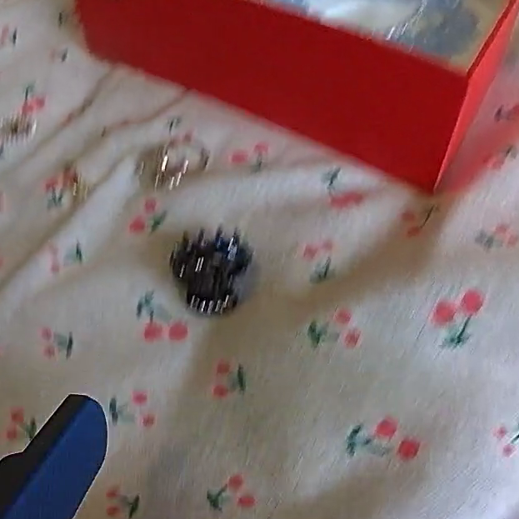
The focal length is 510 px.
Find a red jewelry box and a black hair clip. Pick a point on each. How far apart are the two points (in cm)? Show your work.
Red jewelry box: at (371, 99), depth: about 15.9 cm
Black hair clip: at (209, 268), depth: about 15.5 cm
Difference in the image plane: about 7.4 cm
Depth difference = 15.9 - 15.5 = 0.4 cm
Straight-line distance = sqrt(difference in the image plane^2 + depth difference^2) = sqrt(7.4^2 + 0.4^2) = 7.4 cm
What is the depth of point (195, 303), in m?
0.154
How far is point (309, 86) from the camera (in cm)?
16.8
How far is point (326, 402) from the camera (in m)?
0.136
